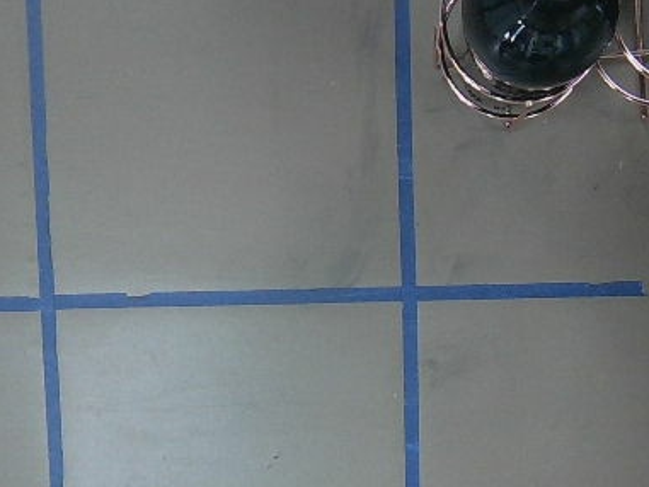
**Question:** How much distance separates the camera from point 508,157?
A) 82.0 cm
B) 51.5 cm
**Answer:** B) 51.5 cm

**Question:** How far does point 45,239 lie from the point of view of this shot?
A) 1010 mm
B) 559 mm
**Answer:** B) 559 mm

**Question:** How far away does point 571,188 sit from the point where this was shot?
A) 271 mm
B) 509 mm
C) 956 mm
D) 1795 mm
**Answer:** B) 509 mm

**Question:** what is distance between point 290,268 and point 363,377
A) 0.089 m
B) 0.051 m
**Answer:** A) 0.089 m

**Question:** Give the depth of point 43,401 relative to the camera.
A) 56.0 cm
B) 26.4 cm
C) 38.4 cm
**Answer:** A) 56.0 cm

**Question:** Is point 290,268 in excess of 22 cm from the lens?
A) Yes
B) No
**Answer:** A) Yes

